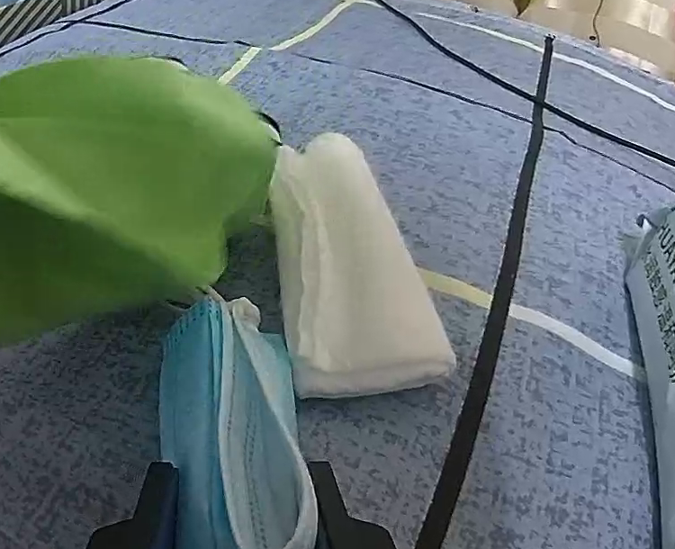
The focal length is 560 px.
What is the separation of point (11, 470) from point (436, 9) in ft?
1.514

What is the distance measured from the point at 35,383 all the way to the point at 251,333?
6.8 cm

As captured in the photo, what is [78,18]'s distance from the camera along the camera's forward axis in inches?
14.65

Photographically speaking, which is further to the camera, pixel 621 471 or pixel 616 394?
pixel 616 394

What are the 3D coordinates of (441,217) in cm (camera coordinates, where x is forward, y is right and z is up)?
(22.3, 4.3, 2.4)

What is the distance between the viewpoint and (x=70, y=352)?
0.152m

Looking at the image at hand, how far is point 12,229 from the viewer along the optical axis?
102mm

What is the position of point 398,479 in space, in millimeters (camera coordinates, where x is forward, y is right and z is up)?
(138, 17, -53)

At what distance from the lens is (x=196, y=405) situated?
0.362 ft

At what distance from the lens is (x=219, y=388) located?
113 mm

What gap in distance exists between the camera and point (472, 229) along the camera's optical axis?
220 mm

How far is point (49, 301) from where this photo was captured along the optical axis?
11.2 centimetres

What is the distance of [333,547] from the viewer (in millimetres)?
82

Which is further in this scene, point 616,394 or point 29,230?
point 616,394

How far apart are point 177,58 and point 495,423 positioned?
27.6 centimetres

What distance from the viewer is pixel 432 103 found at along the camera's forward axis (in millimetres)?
298

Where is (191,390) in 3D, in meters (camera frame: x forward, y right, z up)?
(0.114, -0.031, -0.025)

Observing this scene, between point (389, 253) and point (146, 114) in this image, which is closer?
point (146, 114)

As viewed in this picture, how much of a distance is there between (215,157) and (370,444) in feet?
0.276

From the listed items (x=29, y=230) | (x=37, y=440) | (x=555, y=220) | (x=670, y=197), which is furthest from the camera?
(x=670, y=197)

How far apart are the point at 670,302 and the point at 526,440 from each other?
7.4 centimetres

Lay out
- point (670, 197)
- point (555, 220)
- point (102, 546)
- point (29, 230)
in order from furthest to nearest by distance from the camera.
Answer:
point (670, 197)
point (555, 220)
point (29, 230)
point (102, 546)

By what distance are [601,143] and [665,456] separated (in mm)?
226
